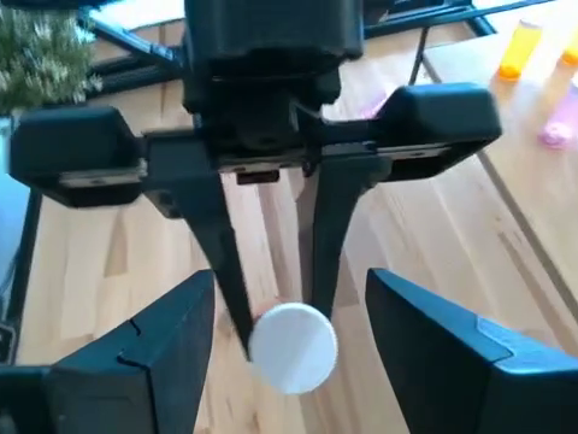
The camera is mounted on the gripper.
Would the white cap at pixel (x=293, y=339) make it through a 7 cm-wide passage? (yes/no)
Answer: Yes
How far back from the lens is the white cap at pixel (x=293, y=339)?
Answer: The white cap at pixel (x=293, y=339) is at a depth of 0.117 m.
